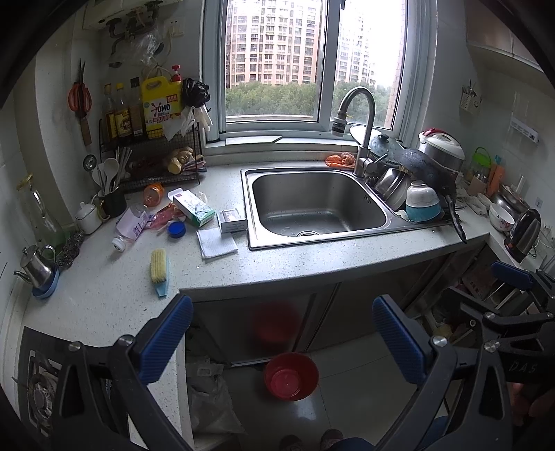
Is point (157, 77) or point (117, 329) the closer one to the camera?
point (117, 329)

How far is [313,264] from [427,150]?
29.67 inches

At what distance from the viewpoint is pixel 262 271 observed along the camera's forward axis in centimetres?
40.2

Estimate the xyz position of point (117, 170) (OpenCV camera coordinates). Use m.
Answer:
(-0.482, -0.181, 0.476)

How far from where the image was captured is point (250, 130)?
0.80m

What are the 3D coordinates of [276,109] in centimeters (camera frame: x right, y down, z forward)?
(-1.5, -51.5, 79.5)

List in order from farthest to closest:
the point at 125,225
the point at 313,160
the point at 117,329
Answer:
the point at 313,160 > the point at 125,225 > the point at 117,329

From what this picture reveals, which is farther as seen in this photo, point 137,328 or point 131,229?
point 131,229

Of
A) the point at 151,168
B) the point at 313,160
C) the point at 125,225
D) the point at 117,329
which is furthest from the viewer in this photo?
the point at 313,160

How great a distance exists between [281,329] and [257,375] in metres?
0.45

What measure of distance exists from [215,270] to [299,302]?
0.23 meters

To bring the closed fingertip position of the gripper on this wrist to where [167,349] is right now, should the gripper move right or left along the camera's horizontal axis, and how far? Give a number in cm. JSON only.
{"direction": "left", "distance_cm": 5.4}

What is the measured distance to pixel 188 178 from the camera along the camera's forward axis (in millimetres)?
629

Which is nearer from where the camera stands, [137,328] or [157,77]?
[137,328]

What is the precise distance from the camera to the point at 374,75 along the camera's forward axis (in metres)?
0.75

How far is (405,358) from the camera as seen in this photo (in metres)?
0.07

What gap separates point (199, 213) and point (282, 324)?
0.39 metres

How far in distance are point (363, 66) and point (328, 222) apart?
762 millimetres

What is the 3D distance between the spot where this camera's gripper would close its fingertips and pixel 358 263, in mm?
341

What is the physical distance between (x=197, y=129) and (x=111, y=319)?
634 millimetres

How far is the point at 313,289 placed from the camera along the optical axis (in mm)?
468

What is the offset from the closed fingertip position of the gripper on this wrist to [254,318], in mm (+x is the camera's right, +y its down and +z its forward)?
(-66, 191, 386)

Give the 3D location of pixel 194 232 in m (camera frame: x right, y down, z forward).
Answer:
(-0.201, 0.003, 0.474)

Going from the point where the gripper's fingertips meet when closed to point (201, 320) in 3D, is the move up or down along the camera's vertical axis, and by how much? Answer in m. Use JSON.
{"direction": "down", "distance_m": 0.186}

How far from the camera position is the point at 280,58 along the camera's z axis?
0.64 metres

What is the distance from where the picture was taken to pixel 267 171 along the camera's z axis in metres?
0.73

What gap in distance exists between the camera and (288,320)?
22.59 inches
